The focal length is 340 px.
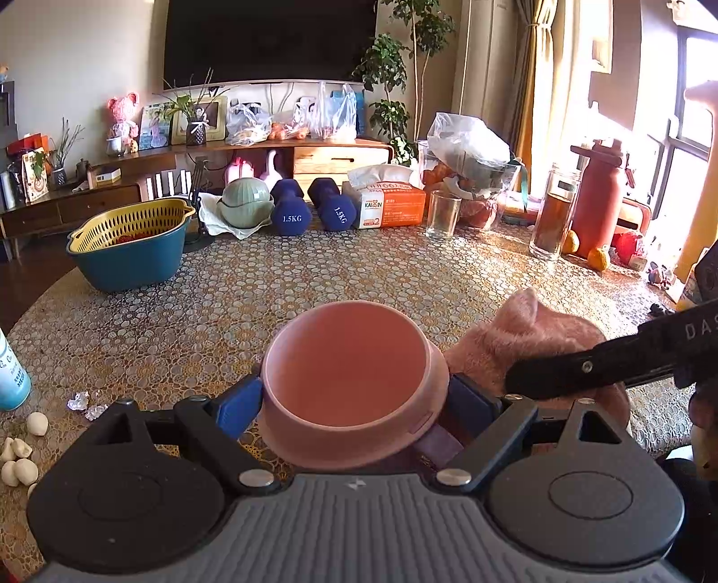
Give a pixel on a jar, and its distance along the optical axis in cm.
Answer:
(550,215), 50.2 cm

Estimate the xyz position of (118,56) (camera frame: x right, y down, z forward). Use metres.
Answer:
(-1.380, -1.414, 1.187)

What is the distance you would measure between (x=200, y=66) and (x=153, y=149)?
530 millimetres

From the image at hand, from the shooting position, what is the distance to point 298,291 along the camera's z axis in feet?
1.277

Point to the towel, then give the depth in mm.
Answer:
(539,332), 149 mm

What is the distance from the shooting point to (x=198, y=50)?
1.280 m

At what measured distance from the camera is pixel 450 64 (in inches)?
59.58

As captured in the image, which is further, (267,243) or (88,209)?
(88,209)

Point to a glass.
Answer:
(442, 215)

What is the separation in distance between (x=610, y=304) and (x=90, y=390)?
2.215 ft

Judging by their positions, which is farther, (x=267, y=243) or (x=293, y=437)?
(x=267, y=243)

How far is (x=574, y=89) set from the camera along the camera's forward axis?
1.235 metres

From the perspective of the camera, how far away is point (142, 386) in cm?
24.3

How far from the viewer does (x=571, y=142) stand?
1.385 metres

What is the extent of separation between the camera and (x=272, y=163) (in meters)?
1.585

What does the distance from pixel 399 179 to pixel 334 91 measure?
4.615 ft

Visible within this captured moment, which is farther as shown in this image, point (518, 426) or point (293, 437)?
point (293, 437)

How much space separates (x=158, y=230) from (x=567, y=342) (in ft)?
1.704

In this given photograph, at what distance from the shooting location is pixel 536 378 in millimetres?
135

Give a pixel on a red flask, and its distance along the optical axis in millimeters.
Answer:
[597,197], 514 millimeters

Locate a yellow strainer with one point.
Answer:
(130, 245)

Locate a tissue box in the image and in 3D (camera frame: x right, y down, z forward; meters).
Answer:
[391,202], at (0.060, -0.162, 0.549)

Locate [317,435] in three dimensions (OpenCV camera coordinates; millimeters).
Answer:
(-14, 51, 119)
